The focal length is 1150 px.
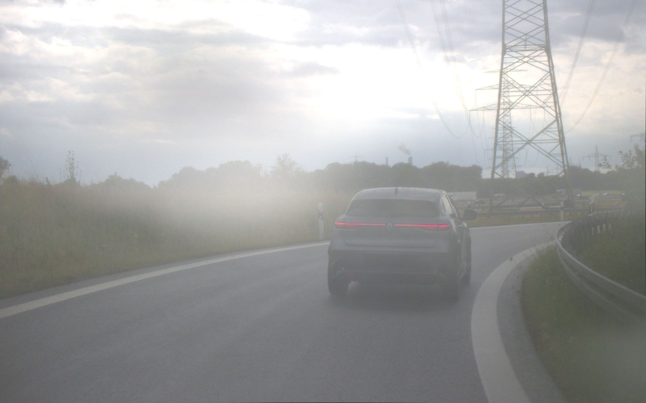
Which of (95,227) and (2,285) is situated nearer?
(2,285)

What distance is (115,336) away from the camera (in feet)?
36.9

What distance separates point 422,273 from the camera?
14.3 meters

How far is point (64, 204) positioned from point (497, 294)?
626 inches

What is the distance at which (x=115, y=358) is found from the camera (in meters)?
9.83

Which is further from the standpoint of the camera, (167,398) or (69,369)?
(69,369)

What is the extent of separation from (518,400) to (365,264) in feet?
20.1

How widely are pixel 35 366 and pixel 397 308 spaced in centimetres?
604

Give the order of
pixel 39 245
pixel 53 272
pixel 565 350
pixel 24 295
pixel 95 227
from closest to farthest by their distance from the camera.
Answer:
pixel 565 350
pixel 24 295
pixel 53 272
pixel 39 245
pixel 95 227

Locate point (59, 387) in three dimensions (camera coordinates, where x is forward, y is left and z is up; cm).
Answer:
(845, 192, -139)

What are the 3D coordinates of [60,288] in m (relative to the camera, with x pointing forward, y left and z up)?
(16.39, 3.71, -1.29)

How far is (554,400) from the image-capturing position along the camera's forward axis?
837 cm

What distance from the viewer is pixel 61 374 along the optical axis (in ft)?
29.4

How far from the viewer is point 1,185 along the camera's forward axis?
32256 millimetres

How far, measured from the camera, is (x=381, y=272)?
14.4 meters

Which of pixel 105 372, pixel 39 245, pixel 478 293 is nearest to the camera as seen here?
pixel 105 372

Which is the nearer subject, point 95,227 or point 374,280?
point 374,280

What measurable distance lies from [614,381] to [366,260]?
6142 mm

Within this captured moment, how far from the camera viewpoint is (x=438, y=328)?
46.8 feet

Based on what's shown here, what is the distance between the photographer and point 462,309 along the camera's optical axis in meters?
14.3

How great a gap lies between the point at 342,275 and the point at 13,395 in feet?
22.4

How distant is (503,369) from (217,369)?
2457 mm

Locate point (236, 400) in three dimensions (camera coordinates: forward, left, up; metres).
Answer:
(8.18, 0.60, -1.44)
